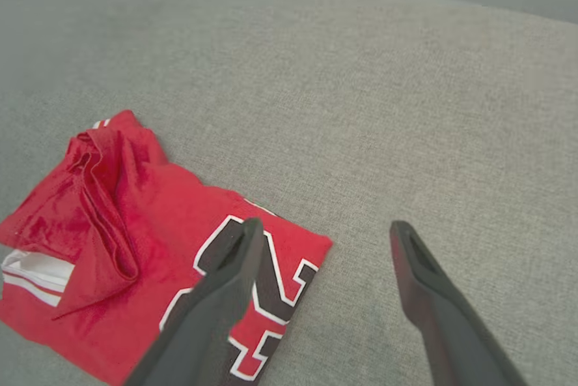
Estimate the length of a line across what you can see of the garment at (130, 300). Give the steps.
Real size ≈ 15.6 cm
Edges: (90, 373), (198, 179)
Size in pixels = √((198 - 90)² + (373 - 179)²) = 222 px
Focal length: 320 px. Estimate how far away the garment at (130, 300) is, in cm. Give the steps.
Depth = focal length × real size / size in pixels = 320 × 15.6 / 222 = 22.5 cm
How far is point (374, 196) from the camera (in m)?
0.230
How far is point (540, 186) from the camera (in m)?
0.218
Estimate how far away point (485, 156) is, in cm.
23.1
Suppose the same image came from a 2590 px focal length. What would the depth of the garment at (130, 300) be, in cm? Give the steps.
Depth = focal length × real size / size in pixels = 2590 × 15.6 / 222 = 182.0 cm
